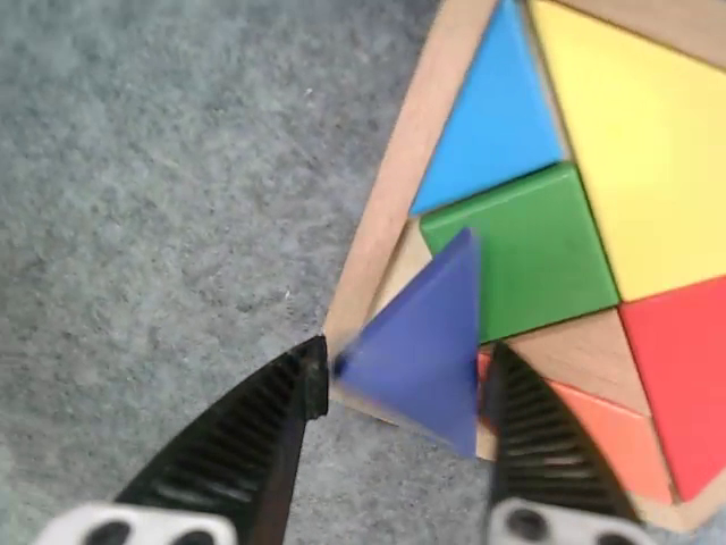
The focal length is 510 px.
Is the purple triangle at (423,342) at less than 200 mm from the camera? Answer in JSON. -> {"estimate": true}
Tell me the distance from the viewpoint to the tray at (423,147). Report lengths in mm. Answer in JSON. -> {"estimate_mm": 116}
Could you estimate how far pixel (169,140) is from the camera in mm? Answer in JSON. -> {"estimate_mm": 129}
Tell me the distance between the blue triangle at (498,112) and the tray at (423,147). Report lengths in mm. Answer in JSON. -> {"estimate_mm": 17}
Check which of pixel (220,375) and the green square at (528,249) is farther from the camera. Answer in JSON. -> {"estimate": "pixel (220,375)"}
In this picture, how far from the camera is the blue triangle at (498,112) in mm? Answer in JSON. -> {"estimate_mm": 110}
